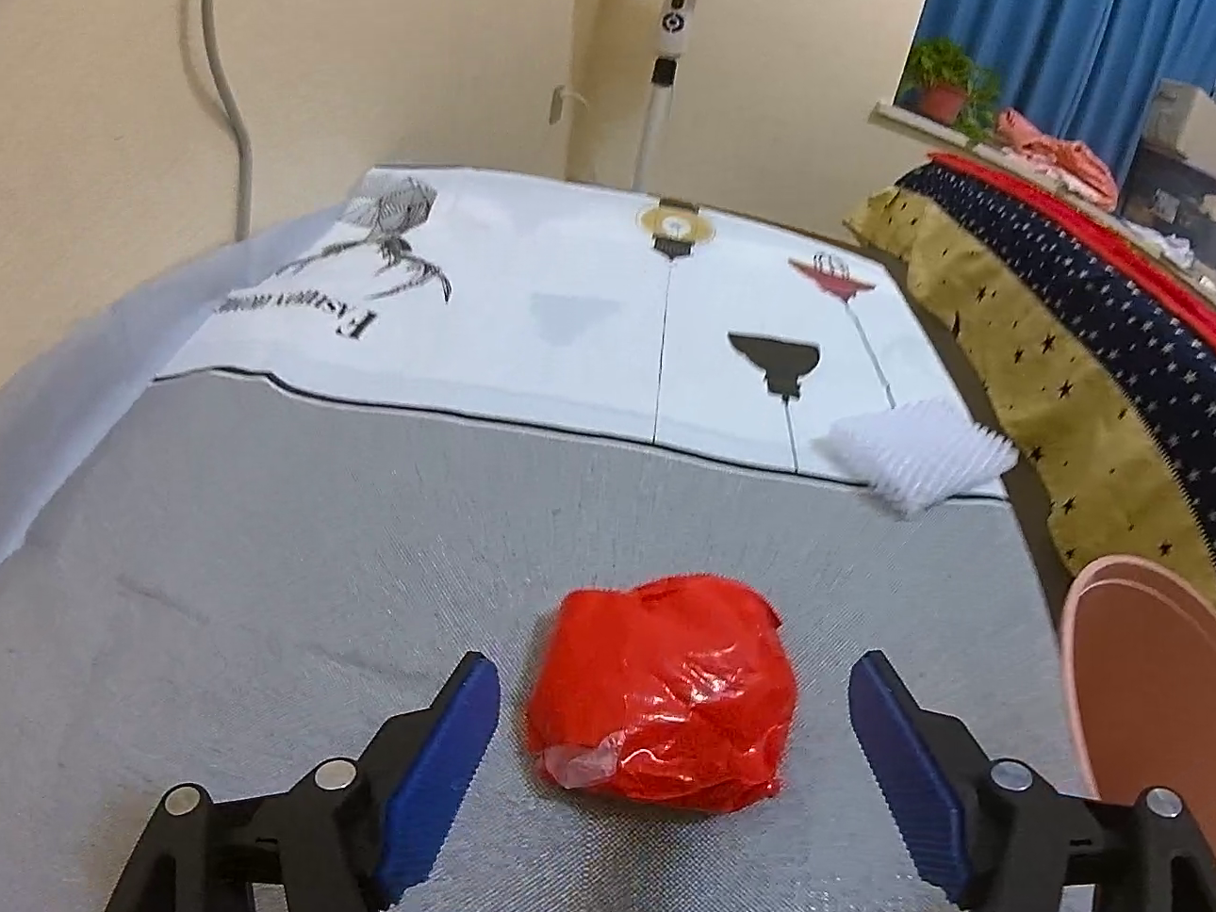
the crumpled red plastic bag width (real) ... 7.1 centimetres.
measured distance the crumpled red plastic bag seen at (667, 691) to the grey table cover seen at (253, 610) ... 13.9 centimetres.
range to the crumpled red plastic bag ... 14.3 centimetres.
the grey table cover range from camera ... 15.4 centimetres.
